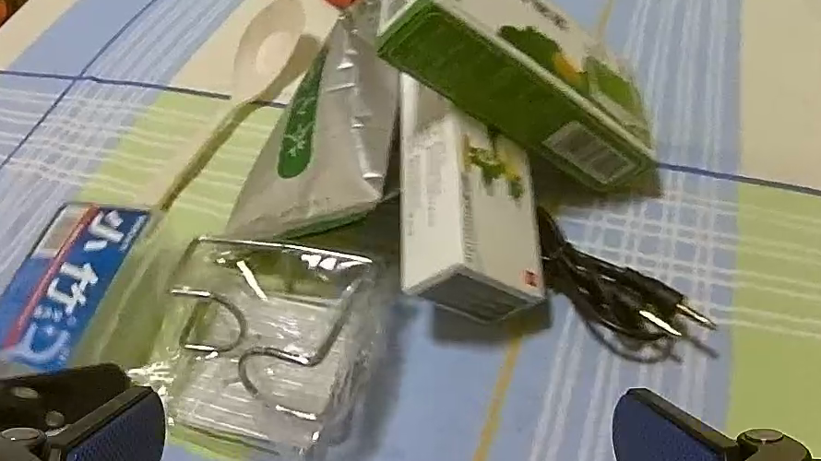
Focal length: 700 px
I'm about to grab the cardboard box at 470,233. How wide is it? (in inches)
1.8

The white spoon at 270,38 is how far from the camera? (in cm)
35.6

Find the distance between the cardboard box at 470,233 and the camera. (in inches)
8.2

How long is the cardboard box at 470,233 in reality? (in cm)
6.7

